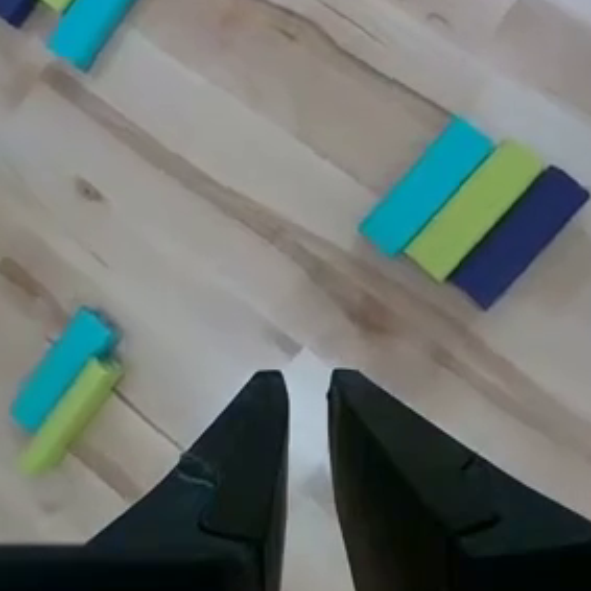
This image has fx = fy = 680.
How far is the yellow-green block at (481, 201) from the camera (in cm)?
32.9
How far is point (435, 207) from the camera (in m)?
0.34
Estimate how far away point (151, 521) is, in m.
0.06
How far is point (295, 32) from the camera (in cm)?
37.5
